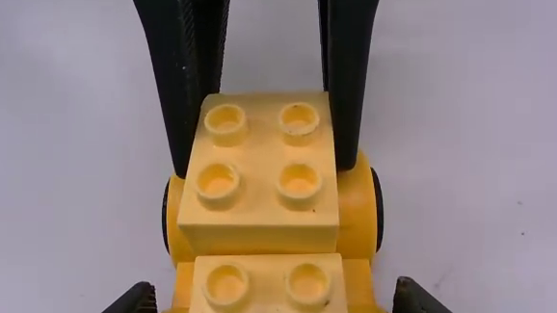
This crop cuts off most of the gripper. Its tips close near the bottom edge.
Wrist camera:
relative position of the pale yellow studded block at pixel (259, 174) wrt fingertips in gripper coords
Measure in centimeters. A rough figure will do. Left by 0 cm, then up by 4 cm, then forward by 0 cm
